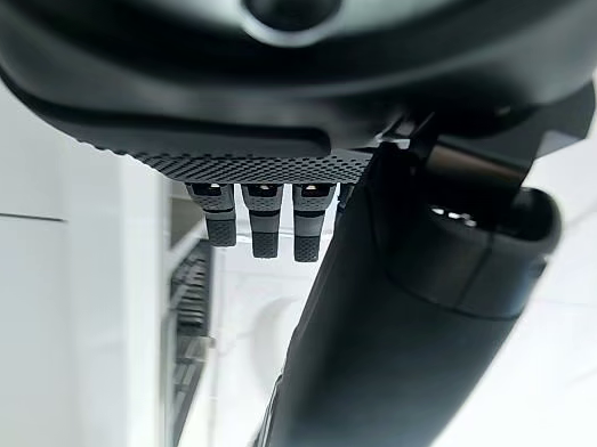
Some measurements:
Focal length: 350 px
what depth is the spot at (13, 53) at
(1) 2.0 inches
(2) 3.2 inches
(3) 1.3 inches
1
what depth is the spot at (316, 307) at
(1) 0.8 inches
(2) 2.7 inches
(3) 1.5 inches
2
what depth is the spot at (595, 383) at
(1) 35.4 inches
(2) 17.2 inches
1
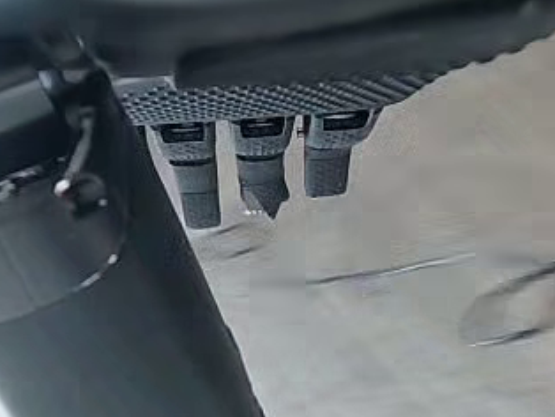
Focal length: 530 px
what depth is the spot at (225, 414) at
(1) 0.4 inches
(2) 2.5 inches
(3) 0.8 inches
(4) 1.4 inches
2
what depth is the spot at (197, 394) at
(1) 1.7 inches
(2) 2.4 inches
2
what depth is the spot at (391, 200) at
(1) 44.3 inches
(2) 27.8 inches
2
